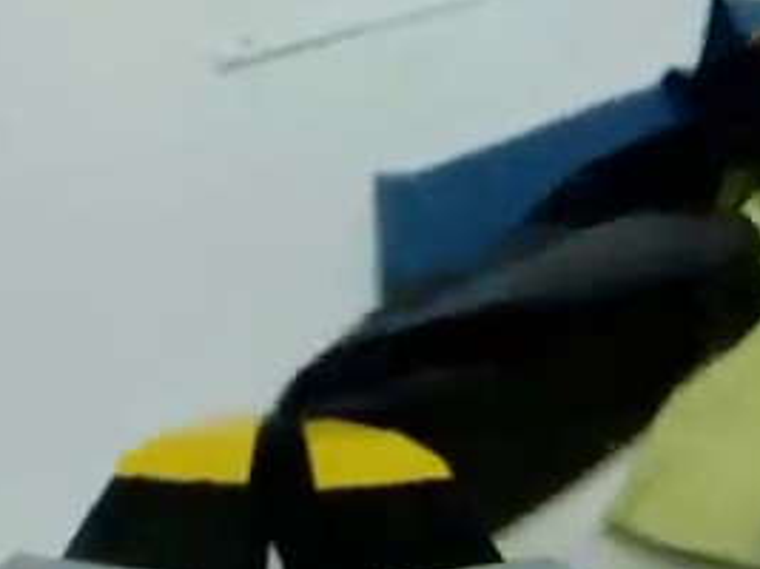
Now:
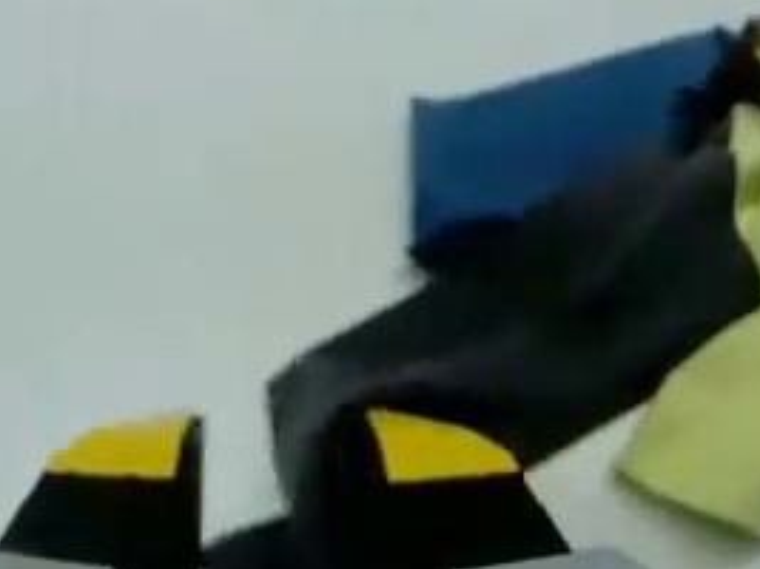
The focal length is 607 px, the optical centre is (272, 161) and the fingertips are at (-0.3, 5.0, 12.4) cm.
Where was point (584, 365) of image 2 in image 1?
[568, 411]
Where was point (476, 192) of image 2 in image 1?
[441, 259]
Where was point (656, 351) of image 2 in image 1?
[642, 391]
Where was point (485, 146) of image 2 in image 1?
[448, 215]
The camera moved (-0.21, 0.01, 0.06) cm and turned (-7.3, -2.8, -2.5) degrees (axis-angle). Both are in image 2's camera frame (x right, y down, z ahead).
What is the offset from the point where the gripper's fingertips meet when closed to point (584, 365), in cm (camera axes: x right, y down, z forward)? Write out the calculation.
Match in image 1: (568, 411)
Lens distortion: too large to triangulate
Estimated depth ~ 17.3 cm
Right of the camera ~ 10.3 cm
Down from the camera ~ 6.7 cm
From the fingertips = (right, down, depth) - fingertips = (10.3, 6.7, 17.3) - (-0.3, 5.0, 12.4) = (10.6, 1.7, 4.9) cm
Would closing now pinch that exact spot? no
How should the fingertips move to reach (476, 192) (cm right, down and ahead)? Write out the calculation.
Match in image 1: (441, 259)
Lens distortion: small
Corrected for the turn = (441, 259) rotated by (7.3, 2.8, 2.5) degrees = (468, 190)
Disparity in x = 468 - 476 = -8 px, too small to triangulate
Estimated depth ~ 23.1 cm
Right of the camera ~ 8.1 cm
Down from the camera ~ 1.2 cm
From the fingertips = (right, down, depth) - fingertips = (8.1, 1.2, 23.1) - (-0.3, 5.0, 12.4) = (8.4, -3.8, 10.7) cm
Would closing now pinch that exact spot? no
